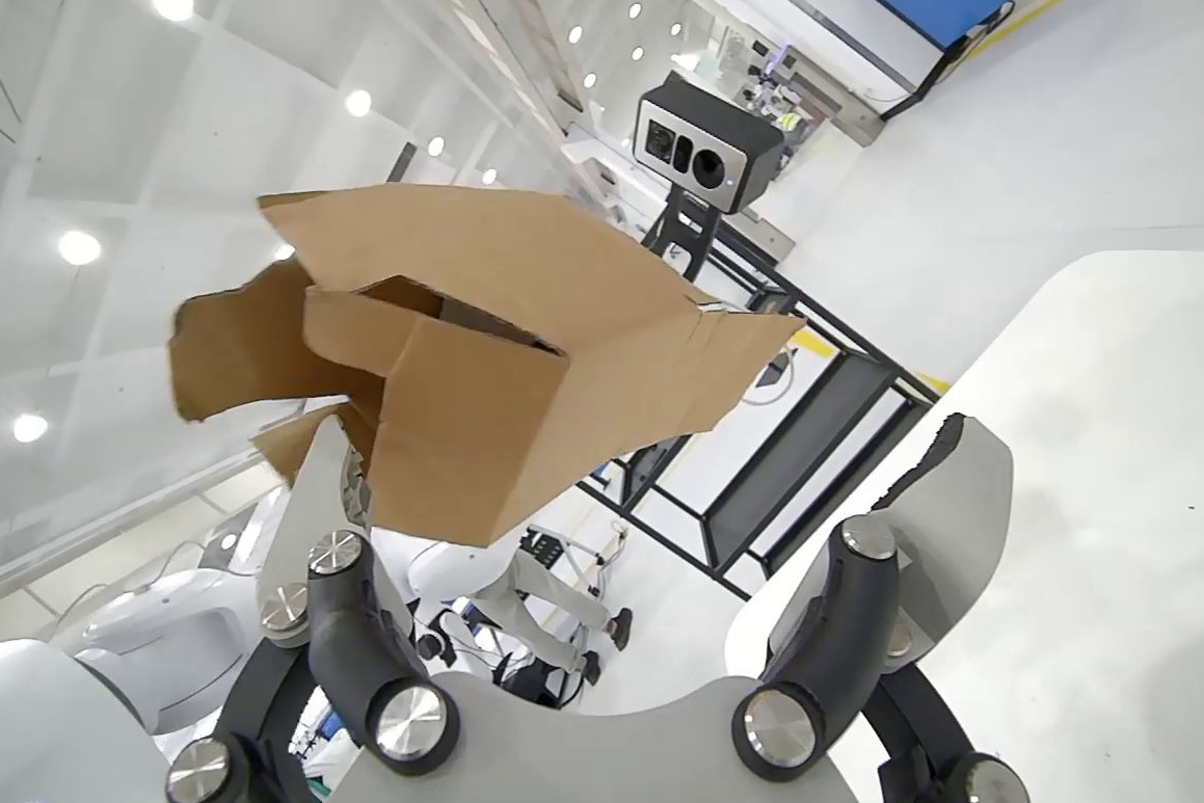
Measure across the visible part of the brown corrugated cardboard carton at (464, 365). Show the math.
True size ≈ 12.1 cm
Opposite edges: (383, 525), (552, 196)
Size in the image = √((552 − 383)² + (525 − 196)²) = 370 px
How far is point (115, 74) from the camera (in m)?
2.594
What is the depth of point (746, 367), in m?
0.237
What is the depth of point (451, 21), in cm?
413.2
